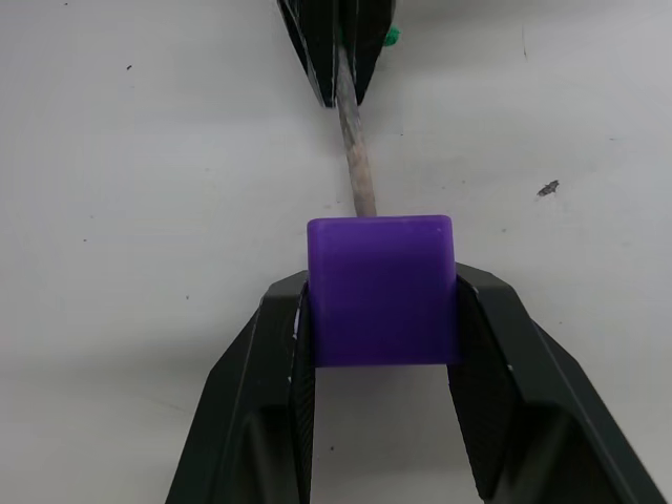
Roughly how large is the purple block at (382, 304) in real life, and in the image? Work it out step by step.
Actual span ≈ 2.8 cm
Opposite edges: (380, 216), (385, 364)
Span in pixels = √((385 - 380)² + (364 - 216)²) = 148 px
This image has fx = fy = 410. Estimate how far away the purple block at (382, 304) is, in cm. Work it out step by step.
Depth = focal length × actual span / span in pixels = 410 × 2.8 / 148 = 7.8 cm
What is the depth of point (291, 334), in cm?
6.8
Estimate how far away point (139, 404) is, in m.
0.096
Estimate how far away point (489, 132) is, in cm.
11.5
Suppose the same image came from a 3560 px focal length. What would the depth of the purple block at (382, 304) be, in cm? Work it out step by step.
Depth = focal length × actual span / span in pixels = 3560 × 2.8 / 148 = 67.4 cm
